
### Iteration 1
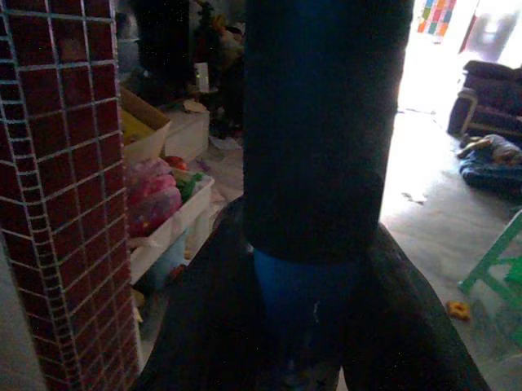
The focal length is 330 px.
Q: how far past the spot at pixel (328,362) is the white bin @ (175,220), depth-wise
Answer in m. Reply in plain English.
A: The front-to-back separation from the spot at pixel (328,362) back to the white bin @ (175,220) is 0.803 m.
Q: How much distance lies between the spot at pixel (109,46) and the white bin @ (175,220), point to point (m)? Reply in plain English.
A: Going straight from the spot at pixel (109,46) to the white bin @ (175,220) covers 0.515 m.
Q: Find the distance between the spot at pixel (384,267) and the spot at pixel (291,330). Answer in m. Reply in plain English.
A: The distance separating the spot at pixel (384,267) and the spot at pixel (291,330) is roughly 0.022 m.
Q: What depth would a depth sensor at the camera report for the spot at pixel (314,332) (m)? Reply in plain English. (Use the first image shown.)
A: The distance from the camera to the spot at pixel (314,332) is 0.066 m.
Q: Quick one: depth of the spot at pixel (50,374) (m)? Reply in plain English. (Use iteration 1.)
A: Seen from the camera, the spot at pixel (50,374) lies at a depth of 0.527 m.

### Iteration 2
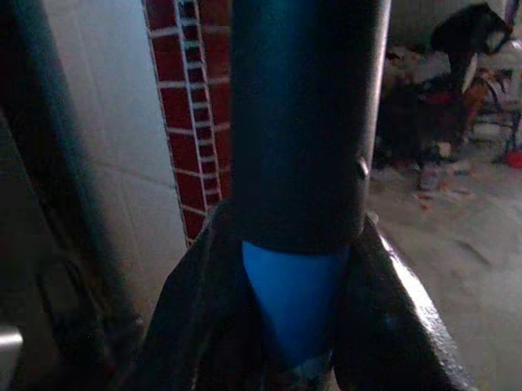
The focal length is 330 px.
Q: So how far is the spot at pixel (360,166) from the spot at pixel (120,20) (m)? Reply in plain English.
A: The 3D distance between the spot at pixel (360,166) and the spot at pixel (120,20) comes to 0.348 m.
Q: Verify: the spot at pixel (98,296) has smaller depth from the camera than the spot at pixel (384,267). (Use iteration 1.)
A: no
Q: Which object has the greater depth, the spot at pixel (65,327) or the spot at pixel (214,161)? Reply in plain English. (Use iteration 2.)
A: When the spot at pixel (65,327) and the spot at pixel (214,161) are compared by camera distance, the farther is the spot at pixel (65,327).
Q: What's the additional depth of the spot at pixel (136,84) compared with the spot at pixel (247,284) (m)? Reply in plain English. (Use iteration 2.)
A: The additional distance from the camera to the spot at pixel (136,84), beyond the spot at pixel (247,284), is 0.287 m.
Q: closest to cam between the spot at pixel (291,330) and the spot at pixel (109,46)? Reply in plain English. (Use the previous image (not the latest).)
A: Between the spot at pixel (109,46) and the spot at pixel (291,330), the nearer to the camera turns out to be the spot at pixel (291,330).
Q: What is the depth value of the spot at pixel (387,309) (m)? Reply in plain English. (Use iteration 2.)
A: Seen from the camera, the spot at pixel (387,309) lies at a depth of 0.057 m.
